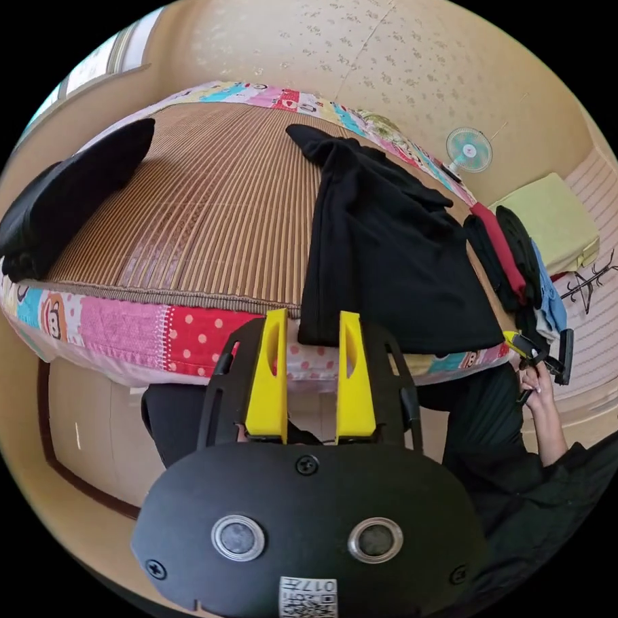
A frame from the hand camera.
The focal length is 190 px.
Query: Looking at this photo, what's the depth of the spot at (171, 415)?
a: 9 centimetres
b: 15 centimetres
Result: b
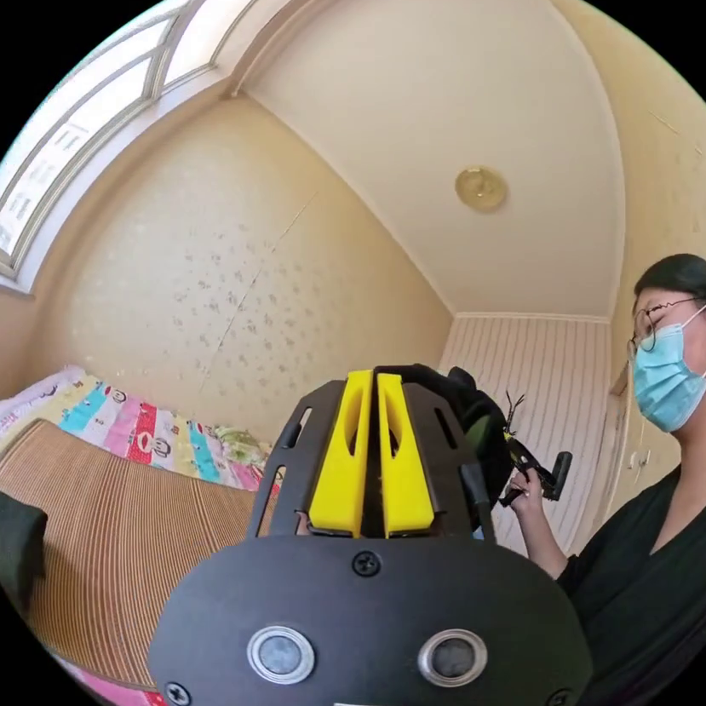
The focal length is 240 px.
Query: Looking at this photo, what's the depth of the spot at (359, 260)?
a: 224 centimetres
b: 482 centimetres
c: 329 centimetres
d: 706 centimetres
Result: a
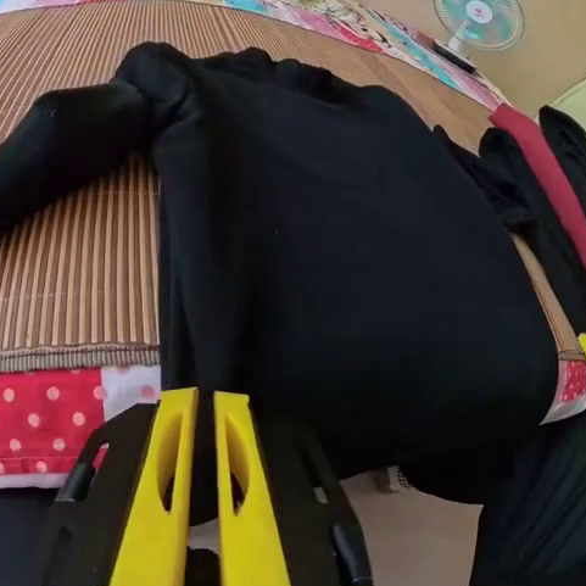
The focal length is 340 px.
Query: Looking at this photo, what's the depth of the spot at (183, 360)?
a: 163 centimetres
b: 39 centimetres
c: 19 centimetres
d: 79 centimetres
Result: c
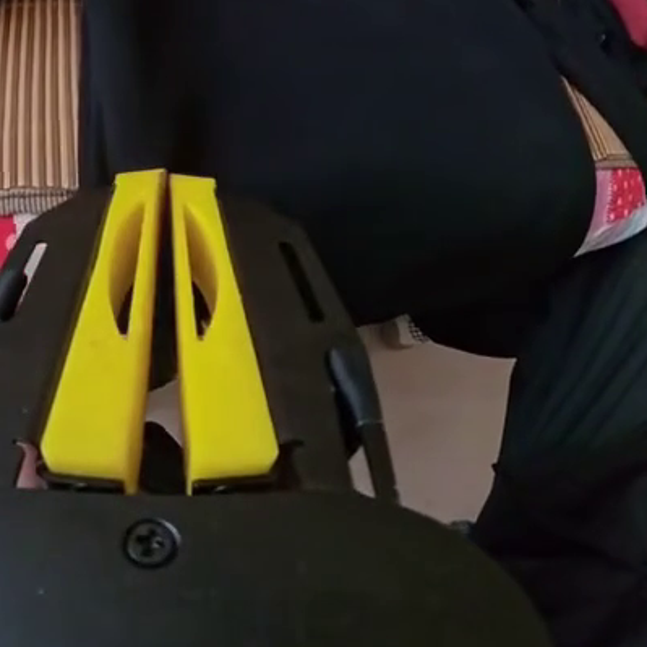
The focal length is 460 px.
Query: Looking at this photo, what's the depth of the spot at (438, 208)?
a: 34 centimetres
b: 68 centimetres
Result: a
